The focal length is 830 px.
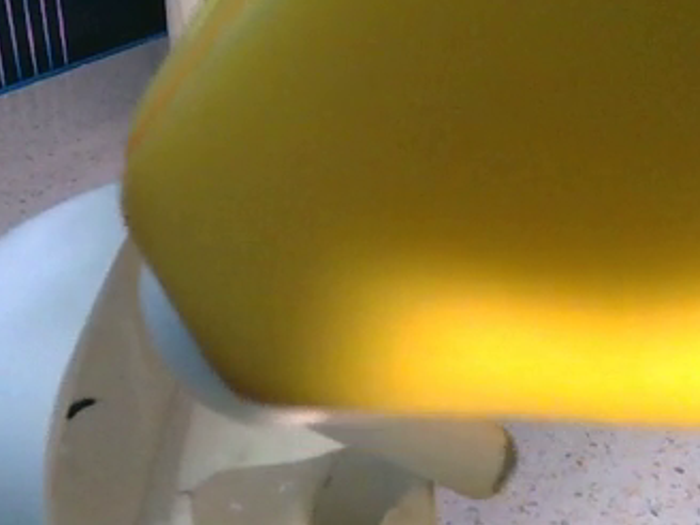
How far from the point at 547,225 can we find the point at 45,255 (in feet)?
0.129

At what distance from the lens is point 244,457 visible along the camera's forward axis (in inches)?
2.54

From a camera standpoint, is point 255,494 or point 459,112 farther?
point 255,494

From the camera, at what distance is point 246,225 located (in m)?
0.037

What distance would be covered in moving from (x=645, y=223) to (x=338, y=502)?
1.50 inches

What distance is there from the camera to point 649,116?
0.028 metres

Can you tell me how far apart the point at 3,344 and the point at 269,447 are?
2.3 cm

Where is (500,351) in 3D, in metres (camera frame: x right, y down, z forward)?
(0.006, 0.004, 0.035)

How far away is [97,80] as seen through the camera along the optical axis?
69.4 cm

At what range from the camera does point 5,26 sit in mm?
684

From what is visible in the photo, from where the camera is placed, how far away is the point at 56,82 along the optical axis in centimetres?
68.3

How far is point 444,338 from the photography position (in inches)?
1.40

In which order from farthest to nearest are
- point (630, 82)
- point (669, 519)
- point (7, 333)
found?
1. point (669, 519)
2. point (7, 333)
3. point (630, 82)

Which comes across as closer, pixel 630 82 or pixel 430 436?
pixel 630 82

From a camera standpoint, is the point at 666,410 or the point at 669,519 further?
the point at 669,519

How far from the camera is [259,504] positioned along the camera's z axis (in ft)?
0.196

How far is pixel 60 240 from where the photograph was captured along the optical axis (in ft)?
0.196

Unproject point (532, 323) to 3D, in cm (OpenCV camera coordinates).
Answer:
(0.7, 0.2, 3.4)

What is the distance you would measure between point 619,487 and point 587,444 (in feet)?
0.082

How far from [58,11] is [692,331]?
2.575 feet

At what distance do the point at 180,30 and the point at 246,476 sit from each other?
1.725 ft

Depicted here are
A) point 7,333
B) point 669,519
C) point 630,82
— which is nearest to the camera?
point 630,82

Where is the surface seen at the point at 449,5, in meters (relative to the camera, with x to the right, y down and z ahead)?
(0.003, -0.009, 0.029)
